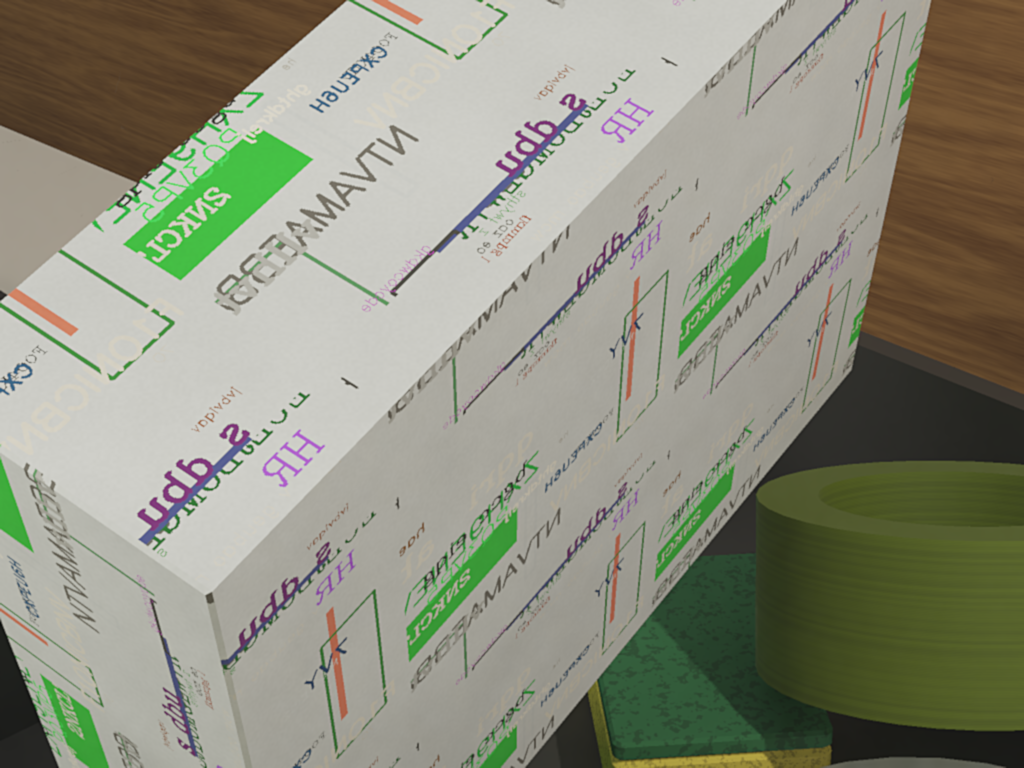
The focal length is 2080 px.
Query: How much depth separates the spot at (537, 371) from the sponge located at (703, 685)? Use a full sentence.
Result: The extra depth of the sponge located at (703, 685) over the spot at (537, 371) is 226mm.
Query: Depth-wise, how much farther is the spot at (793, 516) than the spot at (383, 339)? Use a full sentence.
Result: The depth offset of the spot at (793, 516) relative to the spot at (383, 339) is 219mm.
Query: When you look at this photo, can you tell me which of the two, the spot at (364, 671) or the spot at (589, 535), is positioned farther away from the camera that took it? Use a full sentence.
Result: Comparing how far the spot at (364, 671) and the spot at (589, 535) are from the camera, the farther is the spot at (589, 535).
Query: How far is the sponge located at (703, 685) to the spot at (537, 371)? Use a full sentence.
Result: distance from the sponge located at (703, 685) to the spot at (537, 371) is roughly 247mm
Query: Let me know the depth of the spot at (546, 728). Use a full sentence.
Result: The spot at (546, 728) has a depth from the camera of 474mm.
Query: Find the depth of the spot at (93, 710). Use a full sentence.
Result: The distance from the camera to the spot at (93, 710) is 376mm.
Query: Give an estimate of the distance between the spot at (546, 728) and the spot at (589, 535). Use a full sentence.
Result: The direct distance between the spot at (546, 728) and the spot at (589, 535) works out to 66mm.
